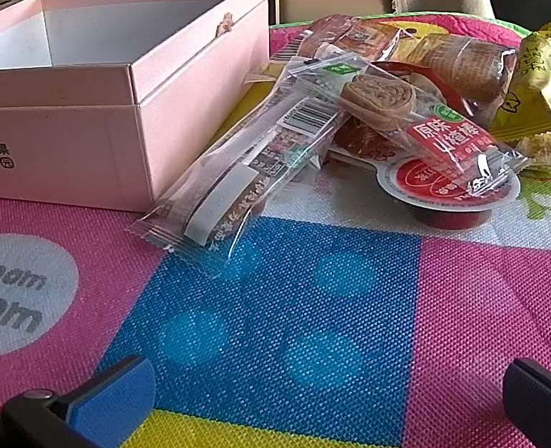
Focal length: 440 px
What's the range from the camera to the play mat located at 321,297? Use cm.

16.5 centimeters

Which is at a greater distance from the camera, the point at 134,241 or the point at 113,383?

The point at 134,241

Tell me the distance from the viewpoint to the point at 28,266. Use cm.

18.9 centimeters

